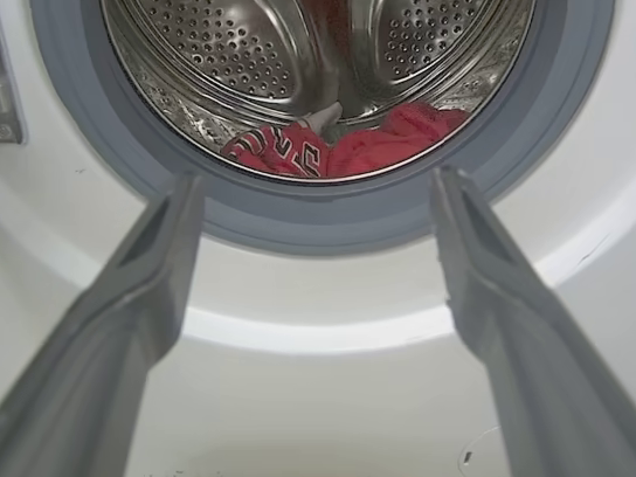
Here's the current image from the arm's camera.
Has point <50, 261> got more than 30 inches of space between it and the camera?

No.

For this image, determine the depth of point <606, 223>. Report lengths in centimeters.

39.9 centimeters.

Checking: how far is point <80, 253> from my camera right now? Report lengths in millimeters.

421 millimeters.

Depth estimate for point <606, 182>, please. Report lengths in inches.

15.3 inches.

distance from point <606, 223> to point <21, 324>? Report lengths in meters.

0.428 meters.

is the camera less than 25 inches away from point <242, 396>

Yes.

